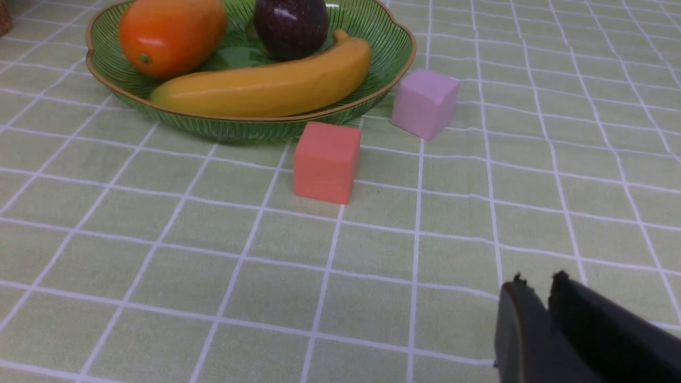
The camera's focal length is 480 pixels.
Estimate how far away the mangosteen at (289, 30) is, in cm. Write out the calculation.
Actual size ≈ 5.9 cm
Endpoints: (254, 30), (327, 30)
Size in the image = 327 − 254 = 73 px
Distance from the camera = focal length × actual size ÷ size in the image = 480 × 5.9 ÷ 73 = 38.8 cm
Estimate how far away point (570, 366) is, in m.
0.079
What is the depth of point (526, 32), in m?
0.509
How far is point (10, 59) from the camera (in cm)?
39.8
